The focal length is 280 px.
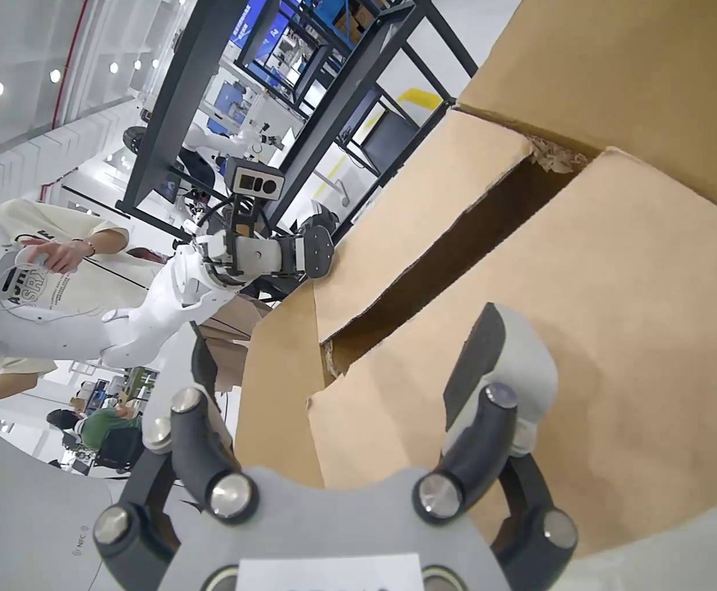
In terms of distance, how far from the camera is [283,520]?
55 millimetres

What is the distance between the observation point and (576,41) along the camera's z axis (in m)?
0.155

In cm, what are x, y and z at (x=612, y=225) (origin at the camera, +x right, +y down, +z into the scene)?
(11.2, -3.0, 11.8)

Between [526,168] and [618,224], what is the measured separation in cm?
9.1

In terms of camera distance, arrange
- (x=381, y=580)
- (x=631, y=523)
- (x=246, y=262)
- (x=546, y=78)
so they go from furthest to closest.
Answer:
(x=246, y=262), (x=546, y=78), (x=631, y=523), (x=381, y=580)

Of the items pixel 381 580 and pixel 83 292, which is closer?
pixel 381 580

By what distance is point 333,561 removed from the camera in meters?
0.049

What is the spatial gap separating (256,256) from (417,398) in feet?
0.789

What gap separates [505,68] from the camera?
0.201 meters

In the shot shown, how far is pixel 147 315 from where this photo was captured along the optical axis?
474 mm

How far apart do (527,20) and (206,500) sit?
13.03 inches

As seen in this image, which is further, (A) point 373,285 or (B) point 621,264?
(A) point 373,285

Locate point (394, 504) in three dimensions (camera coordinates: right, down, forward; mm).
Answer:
(7, 44, 58)

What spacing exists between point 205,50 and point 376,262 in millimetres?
656

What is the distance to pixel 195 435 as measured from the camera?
6.9 cm

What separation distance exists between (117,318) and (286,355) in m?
0.413

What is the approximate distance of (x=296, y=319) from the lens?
328 millimetres

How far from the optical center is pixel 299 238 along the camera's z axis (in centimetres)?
32.7

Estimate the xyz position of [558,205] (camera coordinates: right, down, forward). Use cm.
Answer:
(10.2, -4.5, 14.0)

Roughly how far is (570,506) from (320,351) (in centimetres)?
20.8

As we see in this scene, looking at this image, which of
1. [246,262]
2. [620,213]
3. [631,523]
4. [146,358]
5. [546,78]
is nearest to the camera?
[631,523]

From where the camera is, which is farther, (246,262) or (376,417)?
(246,262)

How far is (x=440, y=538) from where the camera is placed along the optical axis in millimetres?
53
